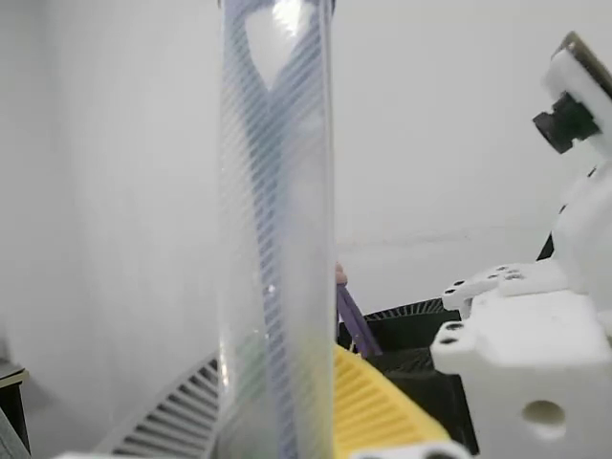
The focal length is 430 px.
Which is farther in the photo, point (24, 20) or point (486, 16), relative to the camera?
point (24, 20)

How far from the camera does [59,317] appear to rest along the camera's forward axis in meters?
1.42

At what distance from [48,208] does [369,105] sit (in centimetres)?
106.9

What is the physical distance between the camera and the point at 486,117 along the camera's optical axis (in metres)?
0.67

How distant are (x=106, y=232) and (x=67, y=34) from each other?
0.58m

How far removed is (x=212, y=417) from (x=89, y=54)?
4.361ft

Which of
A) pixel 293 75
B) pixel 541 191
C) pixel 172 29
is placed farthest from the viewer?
pixel 172 29

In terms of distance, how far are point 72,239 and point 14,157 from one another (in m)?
0.29

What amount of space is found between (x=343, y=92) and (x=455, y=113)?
0.20 meters

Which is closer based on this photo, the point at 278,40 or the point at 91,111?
the point at 278,40

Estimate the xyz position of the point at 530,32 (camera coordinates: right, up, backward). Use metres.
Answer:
(0.336, 0.275, -0.623)

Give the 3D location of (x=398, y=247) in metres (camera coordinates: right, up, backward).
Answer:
(0.185, -0.038, -0.779)

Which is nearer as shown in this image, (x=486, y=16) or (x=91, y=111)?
(x=486, y=16)

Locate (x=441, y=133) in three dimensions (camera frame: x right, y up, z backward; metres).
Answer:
(0.238, 0.150, -0.711)

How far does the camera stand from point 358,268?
830mm

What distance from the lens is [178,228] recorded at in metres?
1.16

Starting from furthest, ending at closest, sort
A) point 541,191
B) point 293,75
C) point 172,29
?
point 172,29 → point 541,191 → point 293,75

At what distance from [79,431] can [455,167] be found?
1.51m

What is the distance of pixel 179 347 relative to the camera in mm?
1255

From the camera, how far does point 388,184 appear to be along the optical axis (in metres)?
0.78

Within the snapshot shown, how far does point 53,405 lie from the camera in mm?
1456

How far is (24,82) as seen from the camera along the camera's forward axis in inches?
49.74

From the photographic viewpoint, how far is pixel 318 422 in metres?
0.12
